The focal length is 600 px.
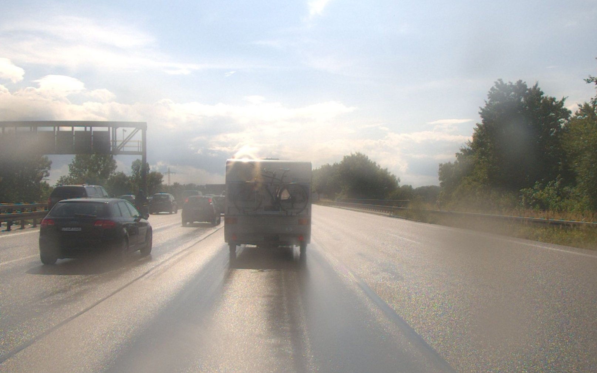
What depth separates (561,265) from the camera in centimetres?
1379

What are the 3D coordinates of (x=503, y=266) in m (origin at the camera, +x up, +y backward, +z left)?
(-1.73, -13.57, -4.63)

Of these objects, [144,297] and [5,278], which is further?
[5,278]

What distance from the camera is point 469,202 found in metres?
41.4

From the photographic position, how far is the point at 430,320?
7.36 meters

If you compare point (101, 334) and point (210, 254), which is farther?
point (210, 254)

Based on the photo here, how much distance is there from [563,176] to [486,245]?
53.5 ft

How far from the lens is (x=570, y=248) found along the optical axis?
1902 cm

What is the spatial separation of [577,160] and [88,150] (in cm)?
4346

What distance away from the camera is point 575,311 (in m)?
8.10

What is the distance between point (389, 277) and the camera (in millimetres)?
11476

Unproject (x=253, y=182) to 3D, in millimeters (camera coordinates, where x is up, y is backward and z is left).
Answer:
(80, -14189, 1082)

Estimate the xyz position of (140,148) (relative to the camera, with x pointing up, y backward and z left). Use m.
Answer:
(3.47, -56.09, 14.96)

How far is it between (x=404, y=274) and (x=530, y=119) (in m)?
28.6

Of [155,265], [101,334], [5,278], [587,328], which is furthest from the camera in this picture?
[155,265]

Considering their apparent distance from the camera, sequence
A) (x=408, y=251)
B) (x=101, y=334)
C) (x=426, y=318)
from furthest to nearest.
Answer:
(x=408, y=251) > (x=426, y=318) > (x=101, y=334)

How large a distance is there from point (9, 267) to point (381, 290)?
25.7ft

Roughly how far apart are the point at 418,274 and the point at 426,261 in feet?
7.78

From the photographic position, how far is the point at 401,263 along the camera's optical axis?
46.6 ft

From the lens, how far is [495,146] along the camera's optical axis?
127 feet

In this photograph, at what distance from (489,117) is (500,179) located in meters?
3.87

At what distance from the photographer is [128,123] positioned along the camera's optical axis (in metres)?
55.7

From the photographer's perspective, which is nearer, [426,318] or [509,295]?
[426,318]
